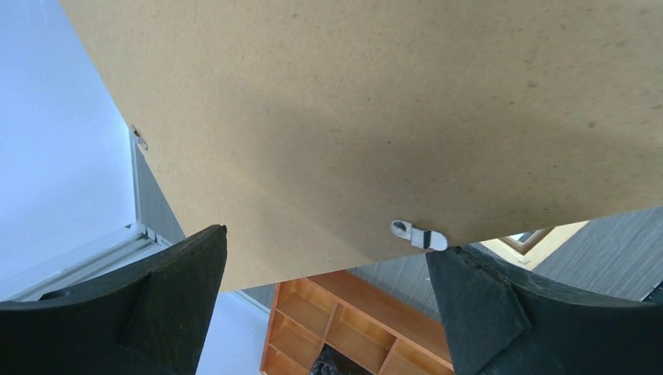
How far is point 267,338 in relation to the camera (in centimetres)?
52.1

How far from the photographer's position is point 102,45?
0.22 metres

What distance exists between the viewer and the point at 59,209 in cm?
56.3

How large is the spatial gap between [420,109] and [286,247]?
0.11 meters

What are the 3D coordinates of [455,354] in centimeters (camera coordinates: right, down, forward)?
(4.2, 5.7, 11.4)

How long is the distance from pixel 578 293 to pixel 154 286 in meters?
0.10

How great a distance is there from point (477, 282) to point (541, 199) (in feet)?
0.10

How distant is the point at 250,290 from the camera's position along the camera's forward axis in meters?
0.58

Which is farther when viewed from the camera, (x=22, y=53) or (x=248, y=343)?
(x=248, y=343)

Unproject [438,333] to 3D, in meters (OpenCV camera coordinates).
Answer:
(0.127, 0.173, 0.400)

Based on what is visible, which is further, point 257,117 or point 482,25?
point 257,117

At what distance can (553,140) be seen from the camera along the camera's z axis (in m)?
0.09

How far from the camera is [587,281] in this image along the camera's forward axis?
1.036ft

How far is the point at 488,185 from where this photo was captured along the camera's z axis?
10.1cm

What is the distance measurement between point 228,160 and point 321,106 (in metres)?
0.08

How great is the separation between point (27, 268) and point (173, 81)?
59.5 centimetres

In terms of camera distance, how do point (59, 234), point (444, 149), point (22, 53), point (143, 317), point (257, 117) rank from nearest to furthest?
1. point (143, 317)
2. point (444, 149)
3. point (257, 117)
4. point (22, 53)
5. point (59, 234)

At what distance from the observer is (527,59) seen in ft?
0.27

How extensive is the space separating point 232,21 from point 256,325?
1.970 ft

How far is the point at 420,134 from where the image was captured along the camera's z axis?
0.11 metres

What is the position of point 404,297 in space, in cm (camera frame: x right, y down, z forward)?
(9.2, 13.9, 42.6)

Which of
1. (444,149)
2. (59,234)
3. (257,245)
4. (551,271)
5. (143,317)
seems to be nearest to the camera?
(143,317)
